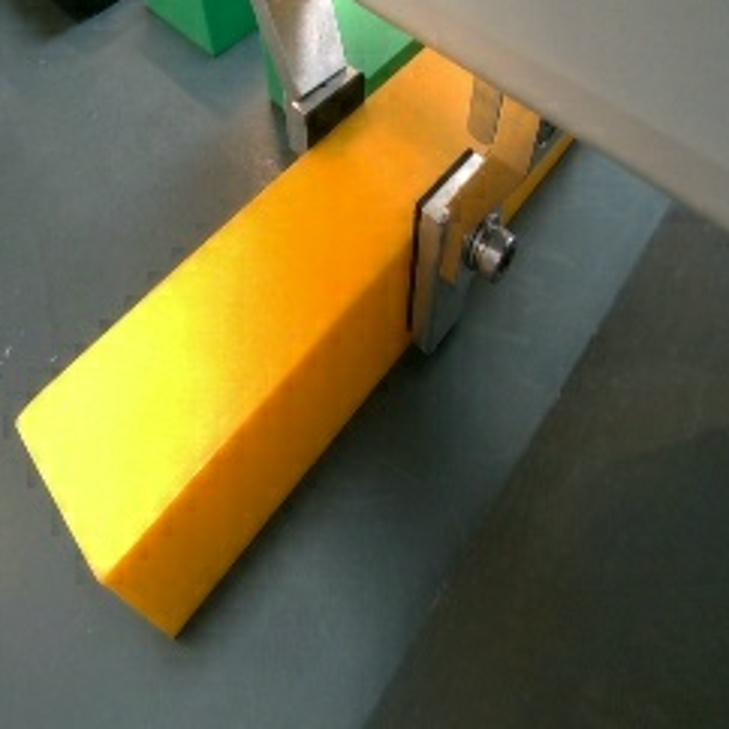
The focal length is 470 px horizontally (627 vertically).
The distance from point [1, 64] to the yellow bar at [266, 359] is 234 millimeters.
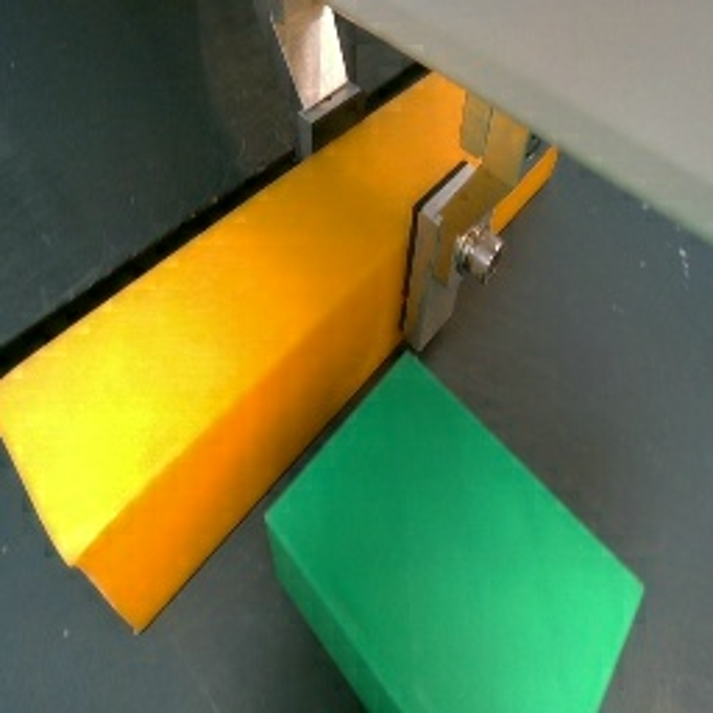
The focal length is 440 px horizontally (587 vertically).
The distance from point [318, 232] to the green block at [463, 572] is 68 millimeters.
